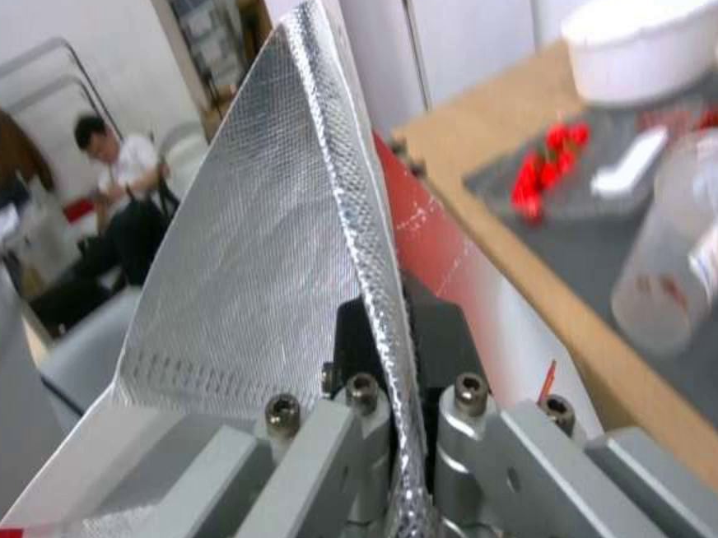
[request] Give the depth of pixel (11, 108) relative to the camera. Answer in m. Digits only.
[reply] 2.86
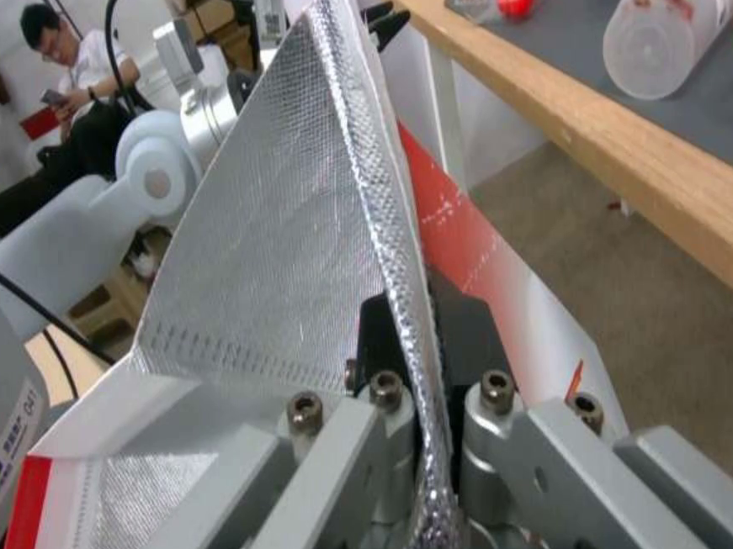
[request] Give the depth of pixel (559, 96) relative to the camera. Answer in m. Digits only.
[reply] 0.32
